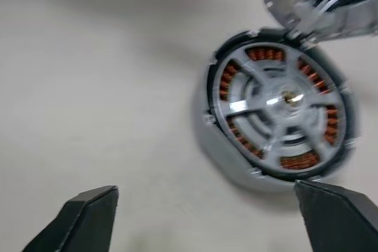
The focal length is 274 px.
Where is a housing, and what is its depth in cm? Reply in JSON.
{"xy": [223, 158], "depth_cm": 14.8}
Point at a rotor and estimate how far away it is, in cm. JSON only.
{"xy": [276, 106], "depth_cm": 15.2}
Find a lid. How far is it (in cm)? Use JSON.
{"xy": [317, 15], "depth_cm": 15.0}
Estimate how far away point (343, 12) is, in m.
0.15
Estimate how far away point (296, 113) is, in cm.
15.4
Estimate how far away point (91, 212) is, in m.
0.08
